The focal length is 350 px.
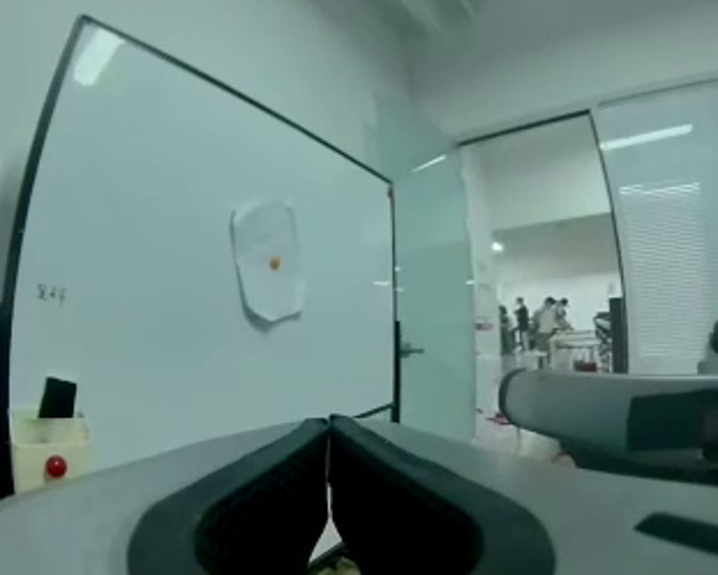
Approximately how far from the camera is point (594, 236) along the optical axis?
6.099ft

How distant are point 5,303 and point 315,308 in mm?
744

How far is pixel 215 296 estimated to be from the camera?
728mm

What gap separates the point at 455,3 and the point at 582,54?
1100mm

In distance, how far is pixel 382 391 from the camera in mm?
1279

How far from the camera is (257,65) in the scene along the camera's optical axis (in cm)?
128.3

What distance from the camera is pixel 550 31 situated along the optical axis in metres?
2.000

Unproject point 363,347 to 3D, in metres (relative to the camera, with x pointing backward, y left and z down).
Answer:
(-1.192, -0.017, 0.205)

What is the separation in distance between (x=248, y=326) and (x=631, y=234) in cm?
202.9

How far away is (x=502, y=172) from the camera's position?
2.192m

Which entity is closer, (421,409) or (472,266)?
(421,409)

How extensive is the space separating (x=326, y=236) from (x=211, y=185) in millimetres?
419

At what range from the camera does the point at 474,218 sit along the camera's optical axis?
89.55 inches

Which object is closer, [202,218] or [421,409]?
[202,218]

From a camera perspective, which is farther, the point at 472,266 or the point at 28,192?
the point at 472,266

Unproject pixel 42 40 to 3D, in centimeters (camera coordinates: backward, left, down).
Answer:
(-59.4, 87.8, -68.3)

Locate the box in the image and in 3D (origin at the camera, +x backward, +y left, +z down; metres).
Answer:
(45, 451), at (-0.365, 0.435, 0.251)

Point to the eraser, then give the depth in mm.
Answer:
(58,396), 446 mm

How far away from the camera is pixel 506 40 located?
2.181 metres
